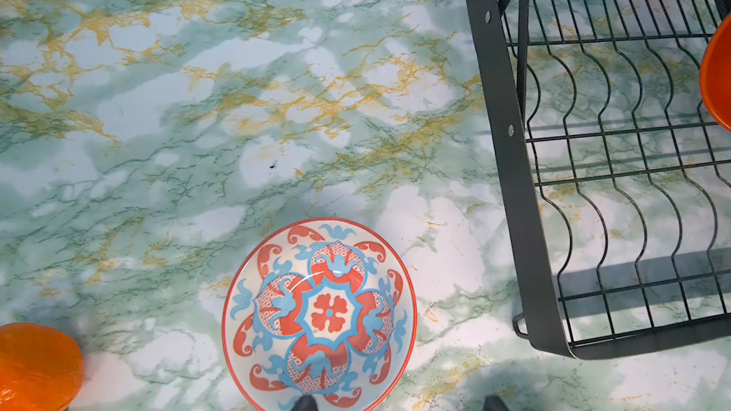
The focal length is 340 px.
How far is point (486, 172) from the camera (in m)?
0.317
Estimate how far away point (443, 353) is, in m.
0.282
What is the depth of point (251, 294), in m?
0.234
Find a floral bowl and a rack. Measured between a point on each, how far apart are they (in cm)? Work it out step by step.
Floral bowl: at (321, 324), depth ≈ 26.7 cm
Rack: at (687, 234), depth ≈ 32.7 cm
Offset across the image ≈ 33.9 cm
Depth offset = 32.7 - 26.7 = 6.0 cm
Total distance = sqrt(offset across the image^2 + depth offset^2) = sqrt(33.9^2 + 6.0^2) = 34.4 cm
